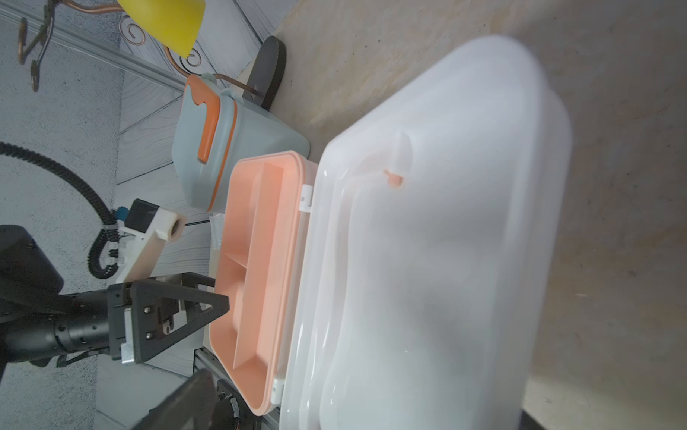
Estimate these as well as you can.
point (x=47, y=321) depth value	222mm
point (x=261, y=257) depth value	270mm
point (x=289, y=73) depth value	492mm
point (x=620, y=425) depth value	148mm
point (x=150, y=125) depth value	715mm
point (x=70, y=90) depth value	620mm
